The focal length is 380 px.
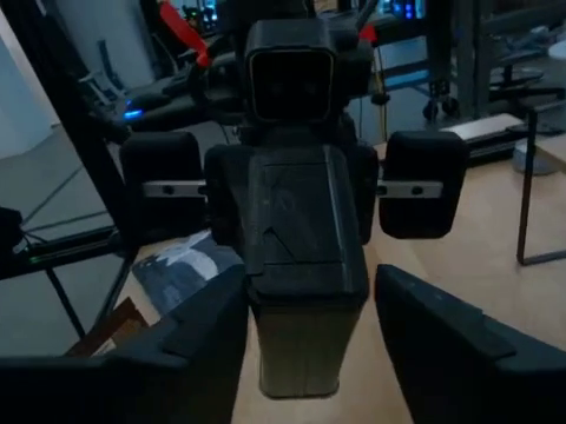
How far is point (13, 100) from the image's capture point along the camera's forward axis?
4232mm

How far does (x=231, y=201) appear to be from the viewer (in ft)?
0.635

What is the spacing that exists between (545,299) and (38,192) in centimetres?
364.7

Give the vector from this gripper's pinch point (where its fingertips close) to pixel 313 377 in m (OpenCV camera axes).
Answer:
(0.001, 0.035, 0.015)

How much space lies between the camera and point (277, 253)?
0.101 meters

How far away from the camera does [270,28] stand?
0.205m

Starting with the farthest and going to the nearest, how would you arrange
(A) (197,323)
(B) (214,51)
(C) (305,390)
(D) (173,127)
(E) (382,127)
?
(E) (382,127) > (D) (173,127) > (B) (214,51) > (C) (305,390) > (A) (197,323)

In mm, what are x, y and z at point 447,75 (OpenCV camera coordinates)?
(1126, -934, 2629)

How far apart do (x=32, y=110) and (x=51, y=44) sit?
4.845 metres

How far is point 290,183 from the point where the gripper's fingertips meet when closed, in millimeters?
29

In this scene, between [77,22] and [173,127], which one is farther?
[77,22]

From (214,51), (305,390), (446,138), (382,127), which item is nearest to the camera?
(305,390)

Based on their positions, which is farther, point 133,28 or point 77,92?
point 133,28

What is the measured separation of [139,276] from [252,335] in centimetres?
23.3

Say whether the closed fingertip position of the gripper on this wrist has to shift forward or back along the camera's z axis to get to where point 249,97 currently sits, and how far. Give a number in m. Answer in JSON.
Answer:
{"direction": "forward", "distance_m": 0.103}

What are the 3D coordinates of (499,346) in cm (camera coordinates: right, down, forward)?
(3.5, 2.2, 6.2)

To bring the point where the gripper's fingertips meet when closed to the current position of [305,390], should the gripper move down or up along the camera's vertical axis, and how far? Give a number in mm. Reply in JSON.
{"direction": "down", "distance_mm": 43}

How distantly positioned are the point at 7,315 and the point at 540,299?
7.511 feet

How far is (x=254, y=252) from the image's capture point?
0.102 metres

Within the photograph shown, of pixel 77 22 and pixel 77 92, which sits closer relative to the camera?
pixel 77 92

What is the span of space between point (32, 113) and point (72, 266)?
472.8 cm

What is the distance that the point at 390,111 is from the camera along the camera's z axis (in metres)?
2.973

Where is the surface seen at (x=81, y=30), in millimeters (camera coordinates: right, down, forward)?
(-2218, -2007, 4144)

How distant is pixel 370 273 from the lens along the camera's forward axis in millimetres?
477

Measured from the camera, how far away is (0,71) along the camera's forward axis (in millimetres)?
4123

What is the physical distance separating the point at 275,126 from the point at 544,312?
334mm

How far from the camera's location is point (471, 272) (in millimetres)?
441
